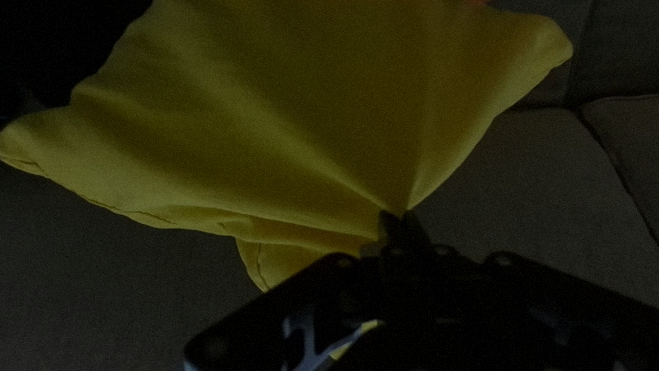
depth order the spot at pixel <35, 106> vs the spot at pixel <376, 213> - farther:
The spot at pixel <35, 106>.
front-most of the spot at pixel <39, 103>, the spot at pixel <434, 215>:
The spot at pixel <434, 215>.
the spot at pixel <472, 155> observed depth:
620 millimeters.
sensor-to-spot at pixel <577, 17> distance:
665 millimeters.
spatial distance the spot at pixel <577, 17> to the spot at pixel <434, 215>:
455 millimeters.
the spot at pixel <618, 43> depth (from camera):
699 millimeters.
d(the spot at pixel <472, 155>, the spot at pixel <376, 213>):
501 millimeters.
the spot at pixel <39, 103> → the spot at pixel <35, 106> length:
10 millimeters.
